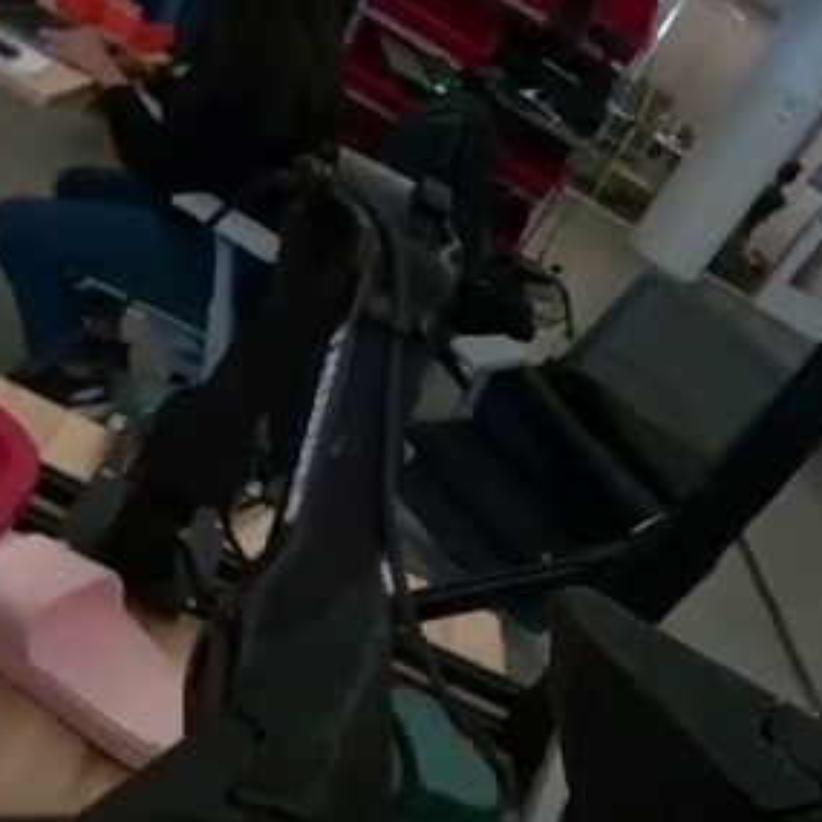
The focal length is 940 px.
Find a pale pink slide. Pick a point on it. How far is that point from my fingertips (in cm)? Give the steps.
Where the fingertips would meet: pixel (473, 642), depth ≈ 11.0 cm
Pale pink slide: pixel (38, 615), depth ≈ 61.0 cm
Ahead = object depth - fingertip depth = 61.0 - 11.0 = 50.0 cm
Right of the fingertips ≈ -23.8 cm
Down from the fingertips ≈ 7.1 cm
Total distance = √(ahead² + right² + down²) = √(50.0² + (-23.8)² + 7.1²) = 55.8 cm
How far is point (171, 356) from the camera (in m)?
2.04
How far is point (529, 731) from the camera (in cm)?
81.2
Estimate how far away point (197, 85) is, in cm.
171.5
